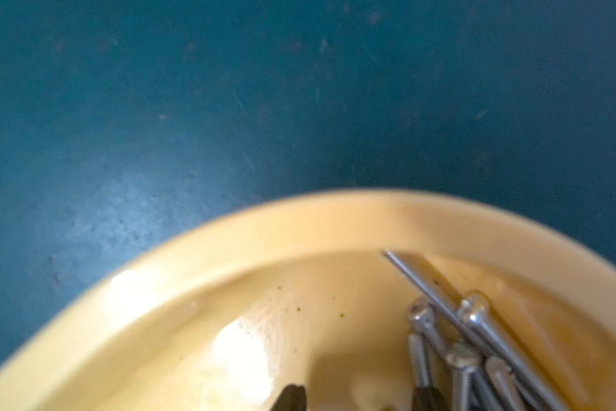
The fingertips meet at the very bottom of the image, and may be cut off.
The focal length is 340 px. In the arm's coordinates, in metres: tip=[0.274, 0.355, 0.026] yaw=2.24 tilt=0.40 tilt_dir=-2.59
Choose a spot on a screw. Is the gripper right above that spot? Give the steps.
Screw: at (475, 314)
Where the gripper would land: (349, 385)
Gap right in the picture ≈ 0.033 m
Gap up in the picture ≈ 0.025 m
Picture right, in the arm's axes = (cos(yaw), sin(yaw)) = (cos(2.24), sin(2.24)) = (-0.620, 0.784)
Picture up, in the arm's axes = (-sin(yaw), cos(yaw)) = (-0.784, -0.620)
Move = gap right × picture right + gap up × picture up = 0.033 × (-0.620, 0.784) + 0.025 × (-0.784, -0.620) = (-0.040, 0.010) m
Target = tip + move = (0.274, 0.355) + (-0.040, 0.010) = (0.234, 0.365) m
Distance to move = √((-0.040)² + 0.010²) = 0.041 m
Lined up (within 0.02 m)? 0.041 ≥ 0.02, so no
